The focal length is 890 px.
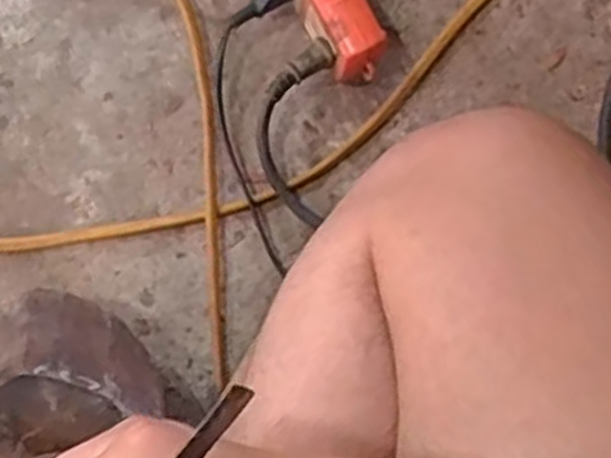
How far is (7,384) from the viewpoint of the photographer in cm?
45.8

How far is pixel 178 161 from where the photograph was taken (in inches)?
25.07

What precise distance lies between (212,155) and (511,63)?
0.226m

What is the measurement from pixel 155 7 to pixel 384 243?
0.302 m

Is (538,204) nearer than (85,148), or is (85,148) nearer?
(538,204)

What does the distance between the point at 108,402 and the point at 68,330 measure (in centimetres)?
6.2

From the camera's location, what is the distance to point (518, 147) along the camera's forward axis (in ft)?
1.504

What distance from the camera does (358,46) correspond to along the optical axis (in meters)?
0.598

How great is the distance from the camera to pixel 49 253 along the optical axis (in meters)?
0.627

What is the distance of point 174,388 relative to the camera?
618 mm

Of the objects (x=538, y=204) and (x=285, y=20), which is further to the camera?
(x=285, y=20)

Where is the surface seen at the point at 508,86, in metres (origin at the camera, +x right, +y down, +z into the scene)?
(0.144, -0.102, 0.647)

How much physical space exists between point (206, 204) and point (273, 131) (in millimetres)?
75

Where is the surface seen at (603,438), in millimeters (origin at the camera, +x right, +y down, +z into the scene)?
(129, 91, 410)

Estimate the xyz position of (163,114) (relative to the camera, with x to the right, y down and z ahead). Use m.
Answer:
(-0.105, -0.085, 0.643)

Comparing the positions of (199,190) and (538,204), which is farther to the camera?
(199,190)

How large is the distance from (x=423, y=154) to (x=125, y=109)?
0.837ft

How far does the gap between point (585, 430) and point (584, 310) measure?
2.11 inches

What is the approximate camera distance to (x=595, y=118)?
651 millimetres

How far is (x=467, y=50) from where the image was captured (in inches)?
25.75

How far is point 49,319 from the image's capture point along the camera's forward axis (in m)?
0.518
